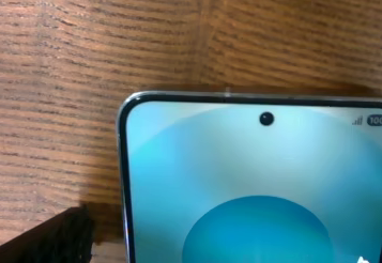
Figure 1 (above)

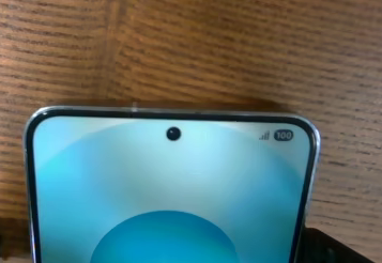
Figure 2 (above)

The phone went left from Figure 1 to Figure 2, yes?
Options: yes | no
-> yes
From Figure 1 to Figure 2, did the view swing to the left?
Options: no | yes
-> no
